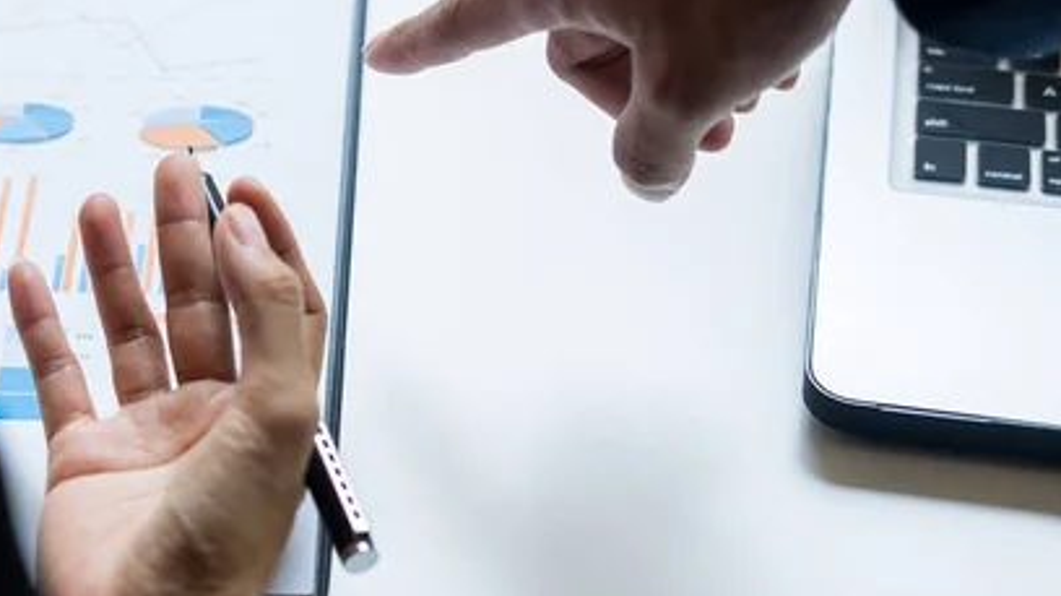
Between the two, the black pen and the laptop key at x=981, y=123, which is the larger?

black pen

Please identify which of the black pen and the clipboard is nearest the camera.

black pen

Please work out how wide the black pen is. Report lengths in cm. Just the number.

1.0

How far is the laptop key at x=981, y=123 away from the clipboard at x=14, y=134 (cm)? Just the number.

31.4

